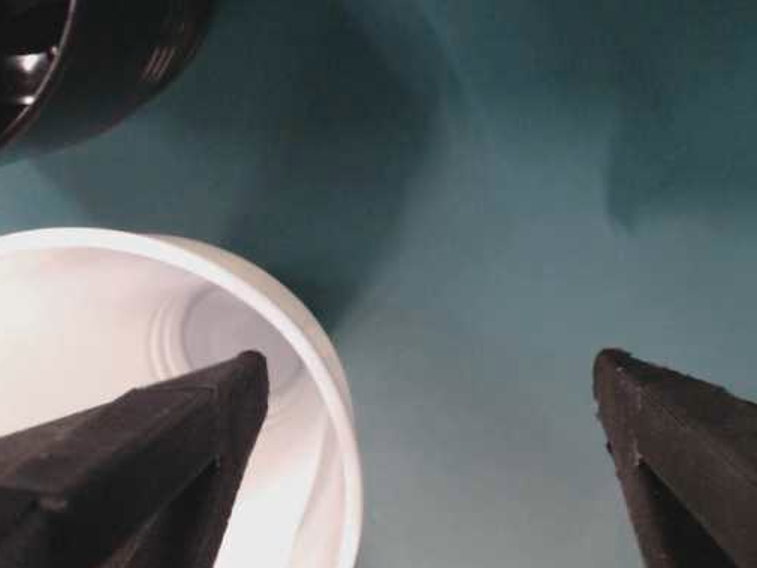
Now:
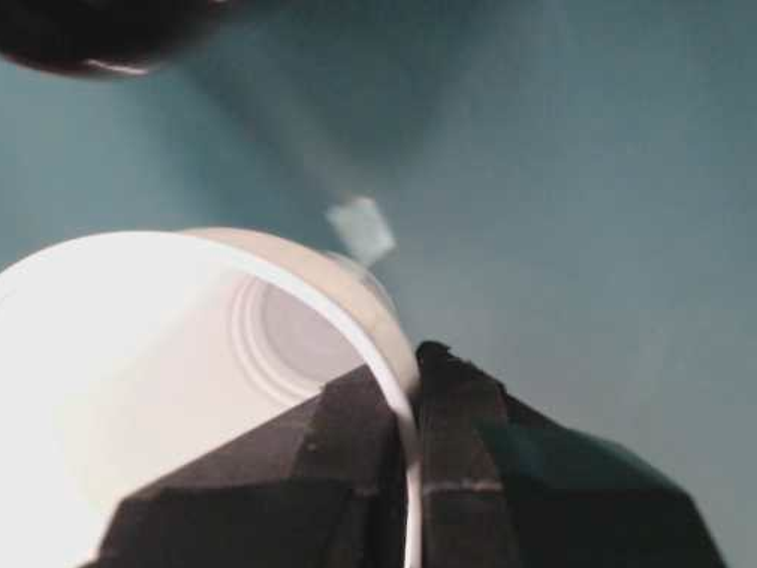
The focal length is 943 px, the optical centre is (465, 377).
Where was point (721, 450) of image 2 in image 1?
out of view
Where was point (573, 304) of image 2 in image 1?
[526, 454]
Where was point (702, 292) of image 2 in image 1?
hidden
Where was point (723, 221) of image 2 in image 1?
[700, 352]
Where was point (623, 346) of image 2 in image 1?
[588, 502]
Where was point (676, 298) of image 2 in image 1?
hidden
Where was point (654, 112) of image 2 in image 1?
[610, 225]
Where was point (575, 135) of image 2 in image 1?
[516, 254]
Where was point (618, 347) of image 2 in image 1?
[583, 504]
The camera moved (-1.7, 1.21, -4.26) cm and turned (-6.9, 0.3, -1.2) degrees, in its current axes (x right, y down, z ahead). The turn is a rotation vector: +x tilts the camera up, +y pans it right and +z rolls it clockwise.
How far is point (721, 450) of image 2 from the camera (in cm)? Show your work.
Same point in image 1: out of view, so can't triangulate
Estimated depth ≈ 27.3 cm
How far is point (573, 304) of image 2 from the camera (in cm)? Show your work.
Same point in image 1: (526, 454)
Lens distortion: small
Without the rotation = (526, 454) rotated by (6.9, -0.3, 1.2) degrees = (520, 341)
Parallax in x = 520 - 573 = -53 px
Pixels from centre = 520 - 465 = 55 px
Depth = (focal length × move right - pixels from centre × move ahead) / parallax = (943 × (-1.7) - 55 × (-4.26)) / (-53) = (-1603.1 - (-234.3)) / (-53) = -1368.8 / (-53) = 25.8 cm
